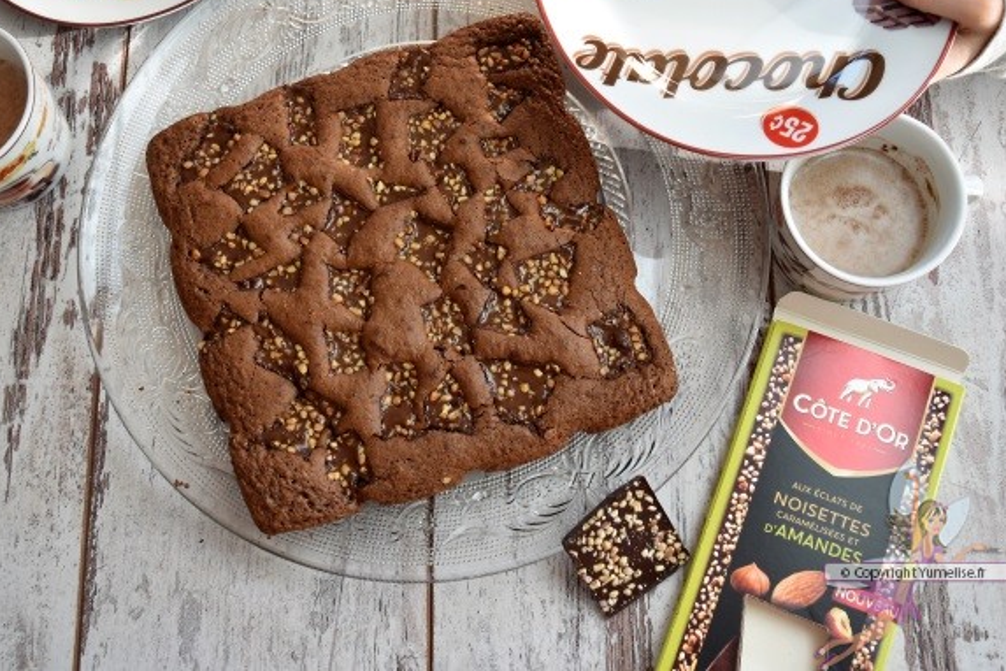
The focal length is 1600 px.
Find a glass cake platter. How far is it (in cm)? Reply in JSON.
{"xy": [322, 36], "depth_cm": 72.7}
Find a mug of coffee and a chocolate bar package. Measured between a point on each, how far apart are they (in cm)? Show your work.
Mug of coffee: pixel (871, 211), depth ≈ 69.0 cm
Chocolate bar package: pixel (819, 497), depth ≈ 68.1 cm
Offset across the image ≈ 12.5 cm
Depth offset = 69.0 - 68.1 = 0.9 cm
Distance = √(offset across the image² + depth offset²) = √(12.5² + 0.9²) = 12.5 cm
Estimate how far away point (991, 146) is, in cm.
72.6
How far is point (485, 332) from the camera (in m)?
0.657
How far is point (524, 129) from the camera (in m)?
0.679
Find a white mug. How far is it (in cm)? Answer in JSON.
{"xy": [929, 187], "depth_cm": 68.7}
